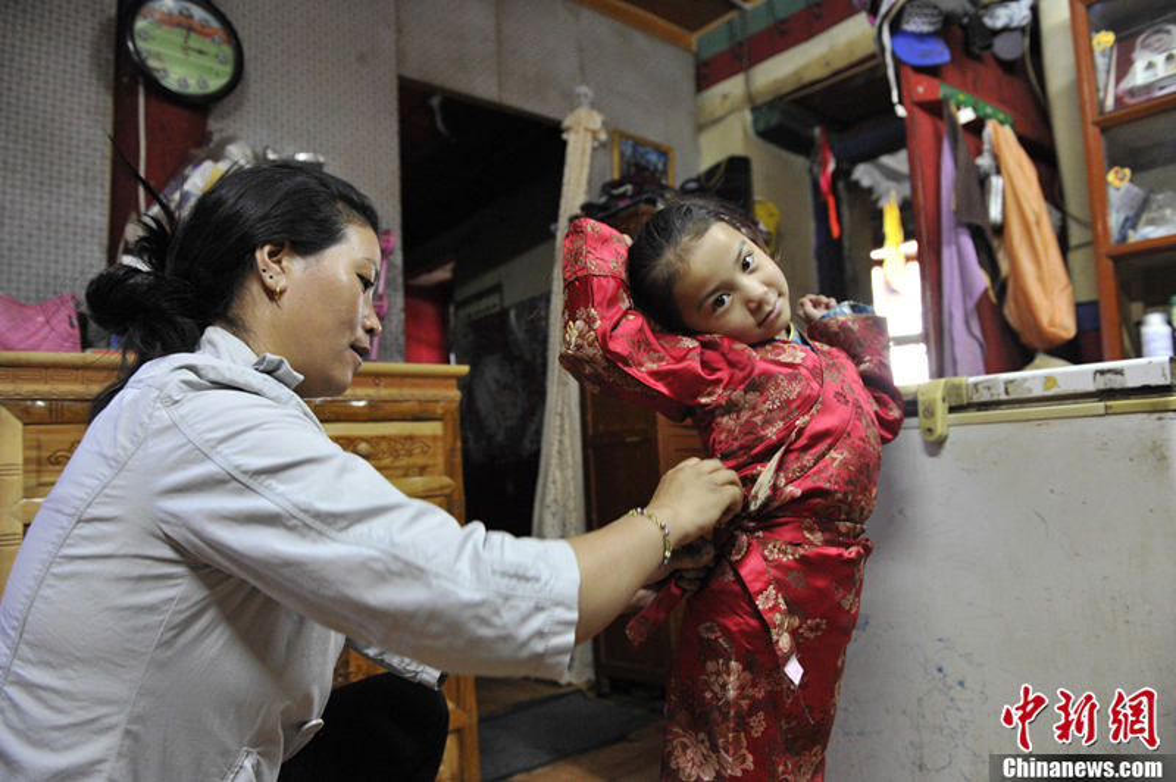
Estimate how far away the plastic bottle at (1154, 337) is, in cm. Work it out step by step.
Opposite edges: (1156, 311), (1156, 357)
Real size ~ 14.7 cm
Size in pixels = 357 - 311 = 46 px
Focal length ~ 700 px
Depth = focal length * real size / size in pixels = 700 * 14.7 / 46 = 223.7 cm
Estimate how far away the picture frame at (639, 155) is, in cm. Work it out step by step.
Opposite edges: (612, 158), (673, 158)
Real size ~ 30.8 cm
Size in pixels = 673 - 612 = 61 px
Depth = focal length * real size / size in pixels = 700 * 30.8 / 61 = 353.4 cm
